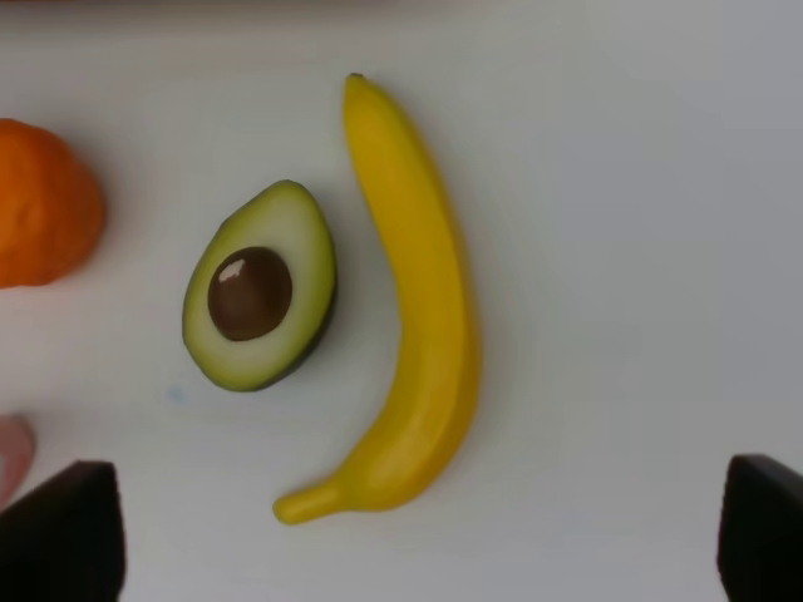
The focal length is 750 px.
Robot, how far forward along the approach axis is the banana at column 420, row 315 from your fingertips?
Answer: 7.1 in
